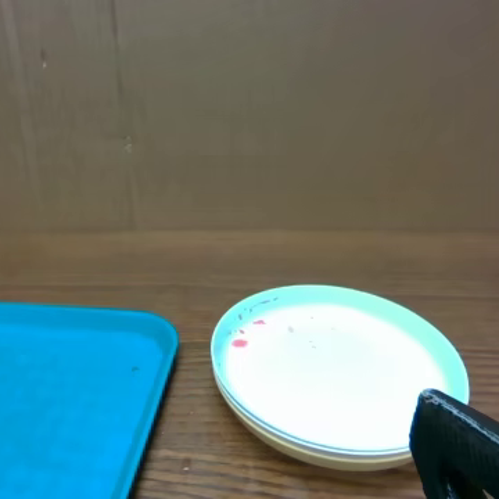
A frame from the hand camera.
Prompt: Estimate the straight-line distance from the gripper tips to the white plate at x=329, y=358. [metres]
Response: That's about 0.309 metres.

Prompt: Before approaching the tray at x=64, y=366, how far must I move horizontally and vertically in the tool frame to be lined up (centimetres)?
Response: It's 11.3 centimetres to the left and 18.2 centimetres down in the gripper's frame.

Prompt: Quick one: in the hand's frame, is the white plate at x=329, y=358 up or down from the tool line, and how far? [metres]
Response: The gripper should go 0.170 metres down.

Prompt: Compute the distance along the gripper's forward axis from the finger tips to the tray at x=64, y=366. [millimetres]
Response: Approximately 236 millimetres.

